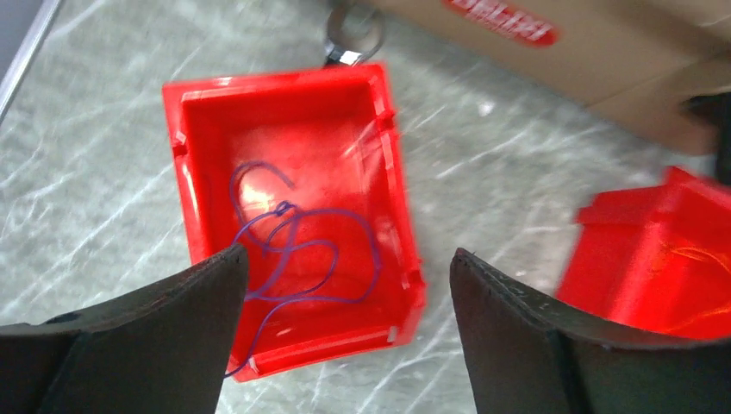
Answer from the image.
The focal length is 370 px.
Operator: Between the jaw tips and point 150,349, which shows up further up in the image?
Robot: The jaw tips.
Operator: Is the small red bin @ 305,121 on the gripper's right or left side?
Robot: Left!
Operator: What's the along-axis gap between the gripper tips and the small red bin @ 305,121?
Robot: 0.13 meters forward.
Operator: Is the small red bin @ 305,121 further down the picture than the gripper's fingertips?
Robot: No.
